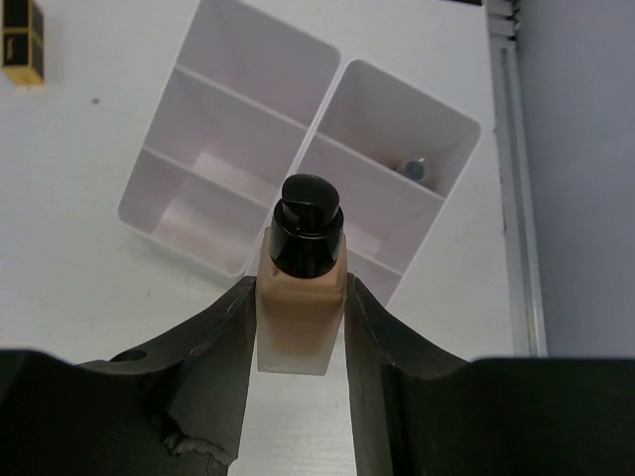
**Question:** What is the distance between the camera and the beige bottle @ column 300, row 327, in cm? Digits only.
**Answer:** 14

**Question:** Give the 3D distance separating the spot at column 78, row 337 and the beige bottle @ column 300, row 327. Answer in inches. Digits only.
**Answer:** 9

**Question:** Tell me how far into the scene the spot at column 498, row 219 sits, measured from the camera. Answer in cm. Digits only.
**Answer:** 38

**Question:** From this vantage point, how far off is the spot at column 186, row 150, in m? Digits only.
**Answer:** 0.31

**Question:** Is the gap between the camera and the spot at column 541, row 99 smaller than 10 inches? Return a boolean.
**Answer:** false

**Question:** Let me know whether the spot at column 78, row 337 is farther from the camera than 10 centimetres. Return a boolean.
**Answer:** true

